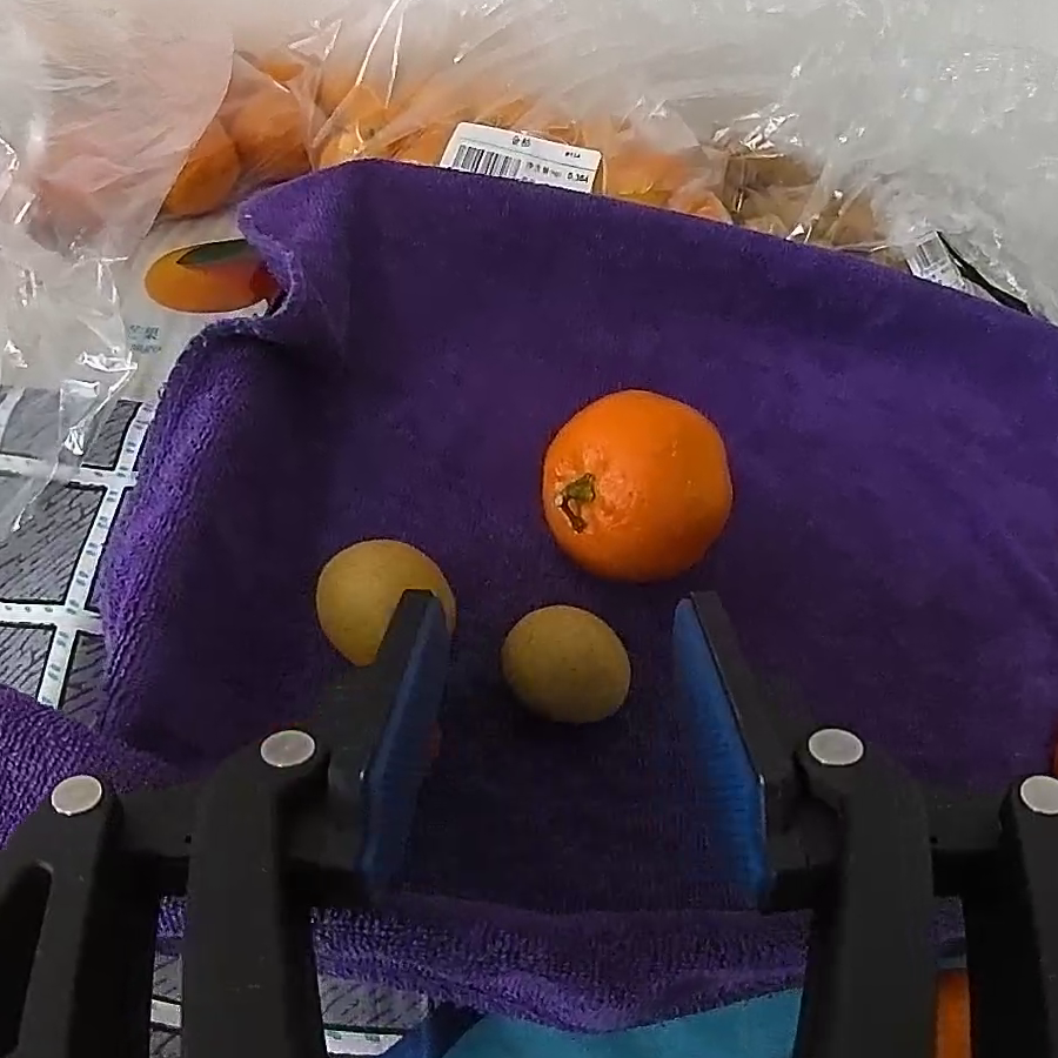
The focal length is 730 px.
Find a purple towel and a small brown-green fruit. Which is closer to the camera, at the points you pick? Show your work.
Purple towel: at (784, 365), depth ≈ 23.7 cm
Small brown-green fruit: at (567, 664), depth ≈ 13.1 cm
Compare the depths: 13.1 < 23.7
Closer to the camera: small brown-green fruit
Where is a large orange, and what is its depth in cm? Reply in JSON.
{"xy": [637, 484], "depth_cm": 14.5}
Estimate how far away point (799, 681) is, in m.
0.156
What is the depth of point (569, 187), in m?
0.243
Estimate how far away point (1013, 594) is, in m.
0.185
